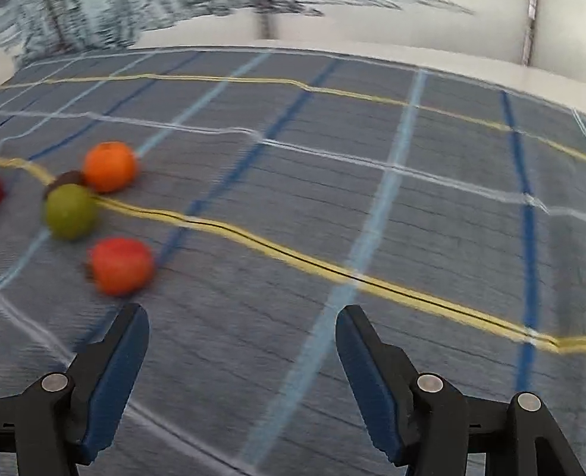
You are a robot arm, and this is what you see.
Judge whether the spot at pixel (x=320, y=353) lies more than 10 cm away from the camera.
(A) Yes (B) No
A
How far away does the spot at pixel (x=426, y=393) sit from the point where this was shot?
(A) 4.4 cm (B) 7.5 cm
B
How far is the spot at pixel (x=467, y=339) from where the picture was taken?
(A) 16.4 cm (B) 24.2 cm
A
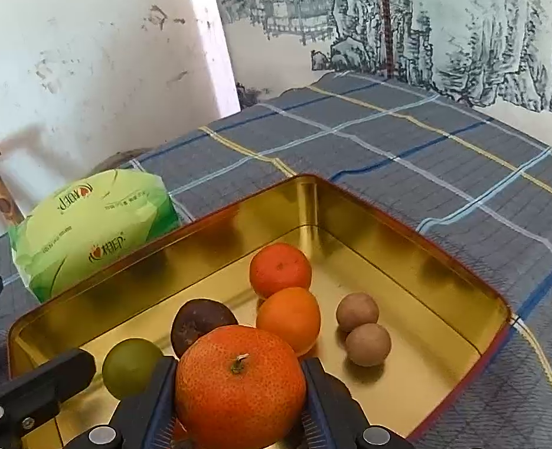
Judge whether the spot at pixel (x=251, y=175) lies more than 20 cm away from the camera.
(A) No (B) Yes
B
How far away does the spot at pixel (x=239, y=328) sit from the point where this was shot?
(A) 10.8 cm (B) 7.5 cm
A
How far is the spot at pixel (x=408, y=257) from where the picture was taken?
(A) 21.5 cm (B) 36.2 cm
A
